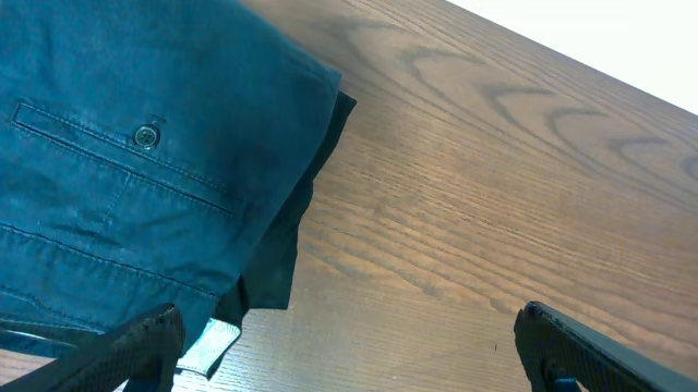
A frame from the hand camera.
In the depth comparison of the spot at pixel (516, 60) and the spot at pixel (297, 358), the closer one is the spot at pixel (297, 358).
The spot at pixel (170, 144) lies at roughly 0.217 metres from the camera.
The spot at pixel (63, 92) lies at roughly 0.202 metres from the camera.
In camera coordinates, the spot at pixel (654, 172) has a depth of 0.485 metres.
The real-world distance between the spot at pixel (297, 358) and the spot at pixel (170, 144) is approximately 0.212 metres.
Measured from the camera, the spot at pixel (193, 136) is 0.221 metres away.
